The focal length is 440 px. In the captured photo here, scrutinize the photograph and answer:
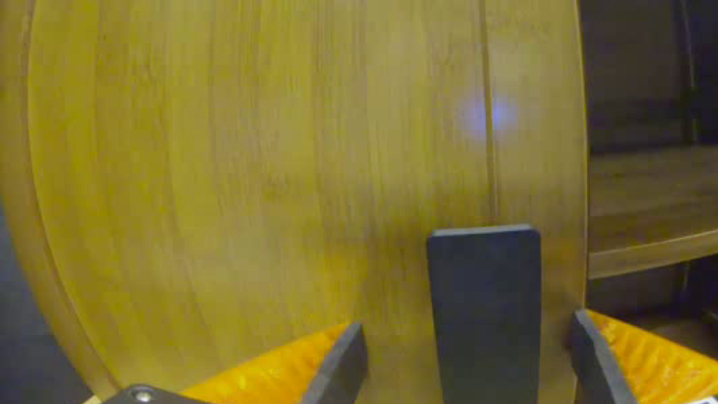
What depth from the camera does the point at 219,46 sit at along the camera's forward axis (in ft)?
0.421

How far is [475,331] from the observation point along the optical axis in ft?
0.410

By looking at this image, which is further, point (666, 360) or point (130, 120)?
point (130, 120)

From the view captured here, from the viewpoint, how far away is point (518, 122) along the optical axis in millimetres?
116

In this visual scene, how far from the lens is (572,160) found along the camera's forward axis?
0.115 m

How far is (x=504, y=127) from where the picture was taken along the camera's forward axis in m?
0.118

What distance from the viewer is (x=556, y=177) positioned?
0.386 ft

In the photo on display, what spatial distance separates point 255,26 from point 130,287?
0.127 m

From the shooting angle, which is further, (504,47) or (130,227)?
(130,227)

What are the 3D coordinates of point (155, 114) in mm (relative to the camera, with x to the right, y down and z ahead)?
(-74, -30, 140)

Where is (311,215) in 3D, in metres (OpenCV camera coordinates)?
(-0.015, 0.005, 0.137)

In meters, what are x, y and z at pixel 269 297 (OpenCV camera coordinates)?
(-0.032, 0.039, 0.149)

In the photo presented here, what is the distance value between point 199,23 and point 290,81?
4.2 centimetres

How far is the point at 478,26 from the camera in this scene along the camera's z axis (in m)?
0.113

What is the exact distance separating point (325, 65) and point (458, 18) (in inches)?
1.70

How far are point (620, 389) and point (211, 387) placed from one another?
0.105 m

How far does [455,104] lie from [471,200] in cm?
3.3

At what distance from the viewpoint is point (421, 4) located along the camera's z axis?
11.5 centimetres

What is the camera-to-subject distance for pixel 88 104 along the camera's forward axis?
0.144 metres

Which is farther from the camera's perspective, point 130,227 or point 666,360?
point 130,227

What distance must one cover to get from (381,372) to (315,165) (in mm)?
88
